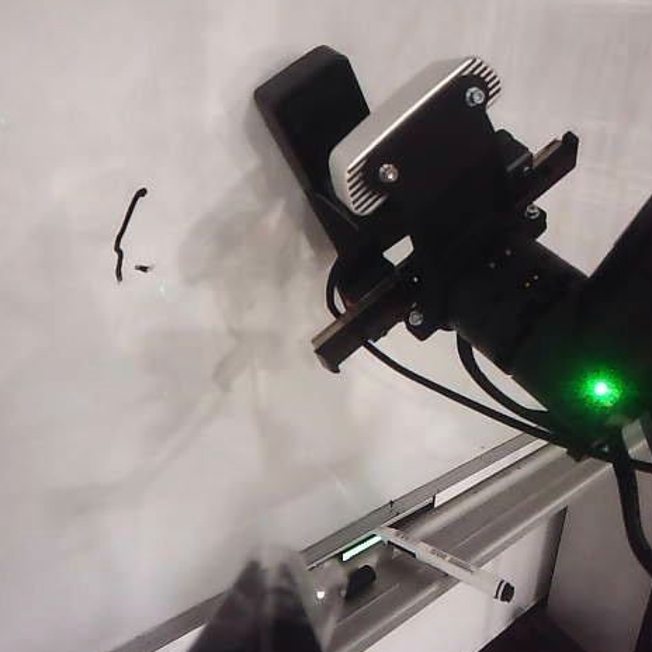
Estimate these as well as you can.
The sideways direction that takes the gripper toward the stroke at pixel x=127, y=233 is left.
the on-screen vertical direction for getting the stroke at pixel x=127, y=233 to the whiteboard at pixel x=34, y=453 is down
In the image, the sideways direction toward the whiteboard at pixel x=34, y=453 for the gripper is left.
